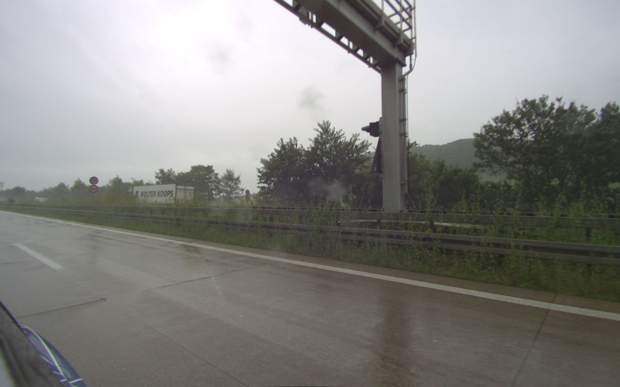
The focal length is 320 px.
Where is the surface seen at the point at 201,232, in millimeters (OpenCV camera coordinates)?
(-3946, 1470, 12189)

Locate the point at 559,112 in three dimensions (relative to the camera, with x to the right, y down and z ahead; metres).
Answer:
(18.67, -5.72, 23.68)

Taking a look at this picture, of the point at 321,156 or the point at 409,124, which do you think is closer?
the point at 409,124

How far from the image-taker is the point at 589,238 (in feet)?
17.5

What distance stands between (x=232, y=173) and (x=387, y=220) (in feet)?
184

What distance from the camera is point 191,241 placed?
38.9ft

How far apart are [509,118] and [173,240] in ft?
81.9

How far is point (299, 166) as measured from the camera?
39.2 metres

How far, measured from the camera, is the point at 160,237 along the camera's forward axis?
1252 centimetres

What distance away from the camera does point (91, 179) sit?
1188 inches

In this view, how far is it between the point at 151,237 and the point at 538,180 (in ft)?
97.2

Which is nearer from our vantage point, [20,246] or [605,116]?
[20,246]

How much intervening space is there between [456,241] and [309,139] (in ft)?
113

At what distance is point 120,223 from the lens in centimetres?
1742

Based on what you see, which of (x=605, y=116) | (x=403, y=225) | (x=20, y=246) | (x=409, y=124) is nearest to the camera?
(x=403, y=225)

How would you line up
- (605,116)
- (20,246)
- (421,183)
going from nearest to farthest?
(20,246) → (605,116) → (421,183)

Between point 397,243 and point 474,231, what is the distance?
162 centimetres

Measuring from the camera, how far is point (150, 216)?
15709mm

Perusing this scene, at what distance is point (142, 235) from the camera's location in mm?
13406

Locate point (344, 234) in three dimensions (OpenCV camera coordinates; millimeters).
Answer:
(1002, 1041, 8236)

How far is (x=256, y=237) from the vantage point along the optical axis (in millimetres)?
10376

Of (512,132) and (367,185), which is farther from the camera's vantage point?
(367,185)

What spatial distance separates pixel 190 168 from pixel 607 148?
6478cm
